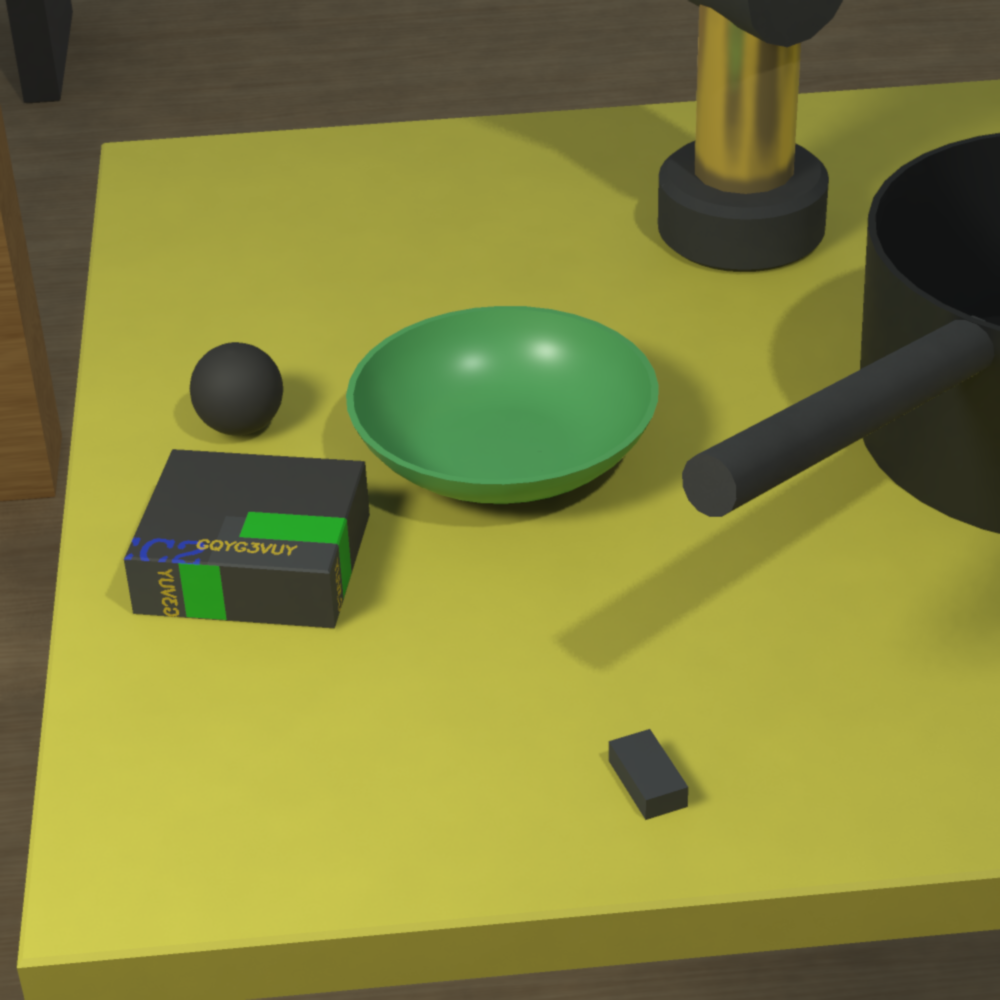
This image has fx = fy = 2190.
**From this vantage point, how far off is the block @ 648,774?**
roughly 76 cm

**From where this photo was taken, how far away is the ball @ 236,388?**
roughly 92 cm

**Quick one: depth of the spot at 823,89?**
roughly 318 cm

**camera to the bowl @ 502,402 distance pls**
roughly 95 cm

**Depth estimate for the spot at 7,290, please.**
roughly 228 cm

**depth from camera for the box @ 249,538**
roughly 84 cm

